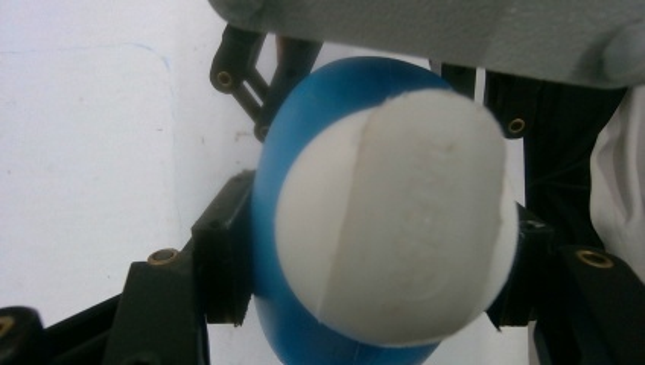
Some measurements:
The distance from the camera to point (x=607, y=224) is 0.36 m.
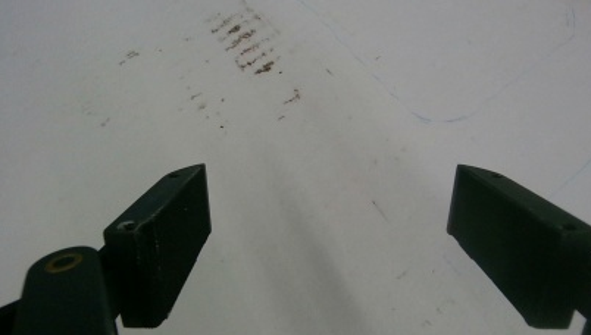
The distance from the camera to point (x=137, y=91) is 0.23 m.
